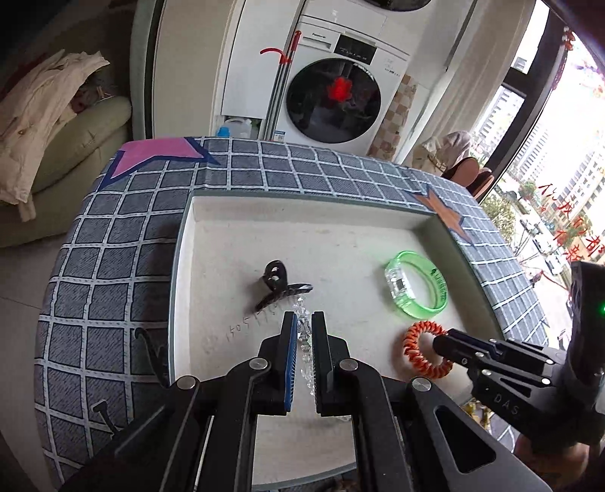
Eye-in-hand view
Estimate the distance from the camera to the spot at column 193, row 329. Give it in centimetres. 16.7 centimeters
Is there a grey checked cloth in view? yes
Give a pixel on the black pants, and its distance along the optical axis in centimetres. No black pants in view, so I can't say.
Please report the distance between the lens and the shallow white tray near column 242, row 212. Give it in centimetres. 23.2 centimeters
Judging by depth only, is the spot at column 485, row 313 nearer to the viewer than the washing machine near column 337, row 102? yes
